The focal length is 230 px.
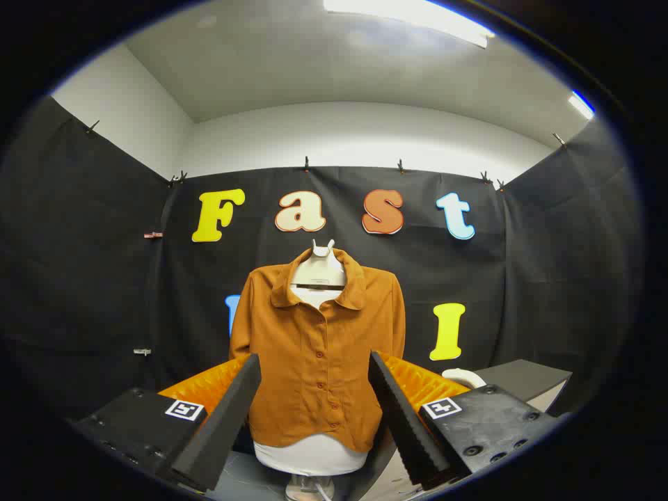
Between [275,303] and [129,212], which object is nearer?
[275,303]

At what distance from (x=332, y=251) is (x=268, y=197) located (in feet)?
2.105

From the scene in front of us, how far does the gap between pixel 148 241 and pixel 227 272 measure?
0.528 m

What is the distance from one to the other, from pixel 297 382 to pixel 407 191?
109.5 cm

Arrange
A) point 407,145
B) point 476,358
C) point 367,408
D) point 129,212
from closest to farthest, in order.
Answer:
point 367,408 < point 129,212 < point 476,358 < point 407,145

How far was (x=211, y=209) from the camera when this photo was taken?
104.7cm

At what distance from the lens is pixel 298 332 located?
51.1 centimetres

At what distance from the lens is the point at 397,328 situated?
520 millimetres

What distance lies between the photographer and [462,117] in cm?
184.1

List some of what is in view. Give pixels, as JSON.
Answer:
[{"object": "stand", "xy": [307, 487]}, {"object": "dark grey block", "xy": [523, 379]}, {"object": "white mannequin torso", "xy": [311, 456]}]

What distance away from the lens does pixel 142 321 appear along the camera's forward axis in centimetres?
78.1

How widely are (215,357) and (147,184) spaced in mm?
1122

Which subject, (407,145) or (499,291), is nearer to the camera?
(499,291)

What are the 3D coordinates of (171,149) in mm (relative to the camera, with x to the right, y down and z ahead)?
(-1466, -1103, 1508)

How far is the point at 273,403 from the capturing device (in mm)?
432

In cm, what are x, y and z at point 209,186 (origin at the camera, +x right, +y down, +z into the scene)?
(-68.6, -41.8, 109.0)

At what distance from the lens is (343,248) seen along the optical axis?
1.029 metres

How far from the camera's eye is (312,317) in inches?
20.45
